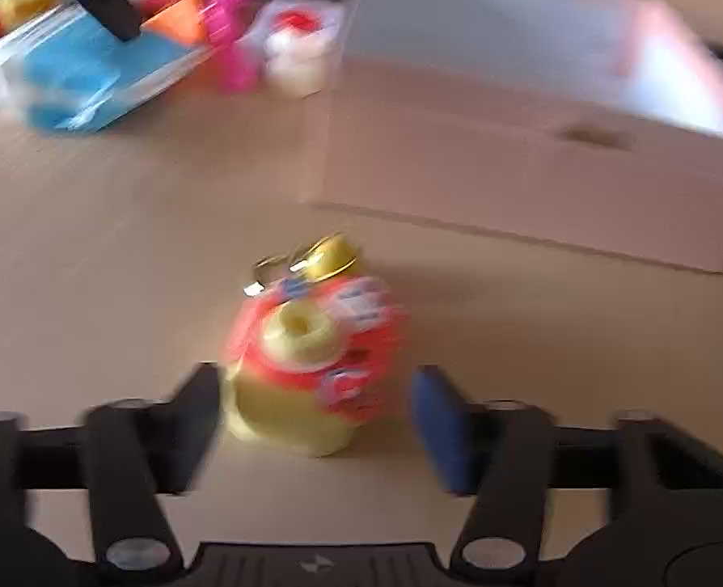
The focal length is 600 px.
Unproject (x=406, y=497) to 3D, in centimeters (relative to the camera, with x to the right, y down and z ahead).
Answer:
(1.4, 6.0, 16.8)

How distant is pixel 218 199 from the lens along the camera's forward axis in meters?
0.243

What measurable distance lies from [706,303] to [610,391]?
0.268 ft

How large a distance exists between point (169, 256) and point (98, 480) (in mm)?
158

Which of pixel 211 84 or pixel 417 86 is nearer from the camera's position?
pixel 417 86

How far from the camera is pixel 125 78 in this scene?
0.769 ft

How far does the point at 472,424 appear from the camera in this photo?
98 mm

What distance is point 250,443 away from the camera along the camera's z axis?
173 mm

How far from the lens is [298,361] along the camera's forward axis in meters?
0.134

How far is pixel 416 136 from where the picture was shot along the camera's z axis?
21.3 cm

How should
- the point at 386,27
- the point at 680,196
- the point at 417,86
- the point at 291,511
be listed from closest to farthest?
1. the point at 291,511
2. the point at 417,86
3. the point at 680,196
4. the point at 386,27

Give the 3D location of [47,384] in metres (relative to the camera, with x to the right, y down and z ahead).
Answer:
(-0.100, 0.031, 0.173)

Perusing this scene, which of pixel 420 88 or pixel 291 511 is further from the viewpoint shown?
pixel 420 88

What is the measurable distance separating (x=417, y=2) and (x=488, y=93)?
18.6 cm

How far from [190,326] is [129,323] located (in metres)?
0.021

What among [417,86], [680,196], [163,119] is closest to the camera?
[417,86]

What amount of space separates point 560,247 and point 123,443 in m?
0.211

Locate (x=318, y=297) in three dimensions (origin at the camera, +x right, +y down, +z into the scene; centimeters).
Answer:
(-1.1, 0.1, 14.7)

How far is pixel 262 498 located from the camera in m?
0.161

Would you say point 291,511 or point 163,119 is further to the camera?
point 163,119

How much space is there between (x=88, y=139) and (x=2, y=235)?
7.3cm

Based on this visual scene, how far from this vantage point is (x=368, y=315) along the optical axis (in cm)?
14.7

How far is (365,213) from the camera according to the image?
24.4 cm
